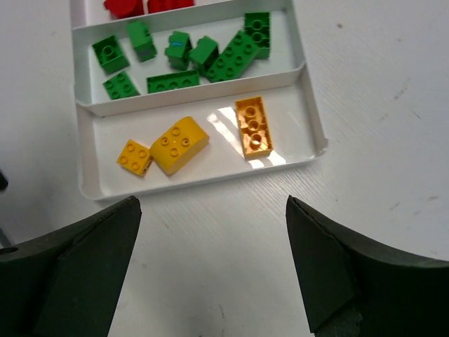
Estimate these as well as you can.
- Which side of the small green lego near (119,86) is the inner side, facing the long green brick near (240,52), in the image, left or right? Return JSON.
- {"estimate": "right"}
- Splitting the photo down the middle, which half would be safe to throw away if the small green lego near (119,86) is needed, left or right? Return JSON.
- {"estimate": "right"}
